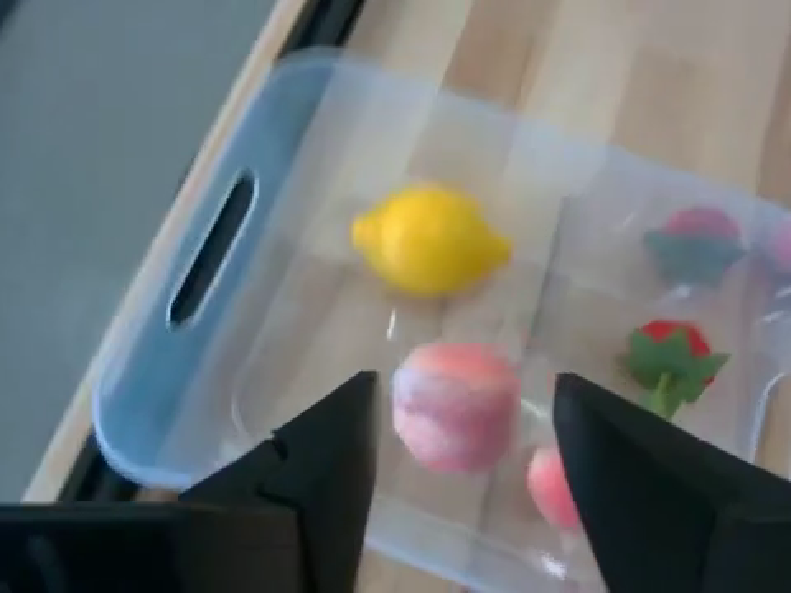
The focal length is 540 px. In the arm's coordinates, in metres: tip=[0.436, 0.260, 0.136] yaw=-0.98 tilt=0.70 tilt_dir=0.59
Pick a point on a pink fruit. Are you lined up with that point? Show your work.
Pink fruit: at (452, 406)
Spot straight below the gripper: (469, 396)
Offset right in the image ≈ -0.004 m
Offset up in the image ≈ -0.004 m
Image right, in the arm's axes = (cos(yaw), sin(yaw)) = (cos(-0.98), sin(-0.98)) = (0.557, -0.830)
Image up, in the arm's axes = (-sin(yaw), cos(yaw)) = (0.830, 0.557)
Move = offset right · image right + offset up · image up = -0.004 · (0.557, -0.830) + (-0.004) · (0.830, 0.557) = (-0.006, 0.001) m
Goal = tip + move = (0.436, 0.260) + (-0.006, 0.001) = (0.430, 0.261) m
Length of the move = √((-0.006)² + 0.001²) = 0.006 m
Lined up (within 0.02 m)? 0.006 < 0.02, so yes
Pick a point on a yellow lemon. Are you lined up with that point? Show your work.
Yellow lemon: at (429, 241)
Spot straight below the gripper: (469, 396)
Offset right in the image ≈ -0.007 m
Offset up in the image ≈ 0.069 m
Image right, in the arm's axes = (cos(yaw), sin(yaw)) = (cos(-0.98), sin(-0.98)) = (0.557, -0.830)
Image up, in the arm's axes = (-sin(yaw), cos(yaw)) = (0.830, 0.557)
Move = offset right · image right + offset up · image up = -0.007 · (0.557, -0.830) + 0.069 · (0.830, 0.557) = (0.053, 0.044) m
Goal = tip + move = (0.436, 0.260) + (0.053, 0.044) = (0.489, 0.304) m
Length of the move = √(0.053² + 0.044²) = 0.069 m
Lined up (within 0.02 m)? 0.069 ≥ 0.02, so no
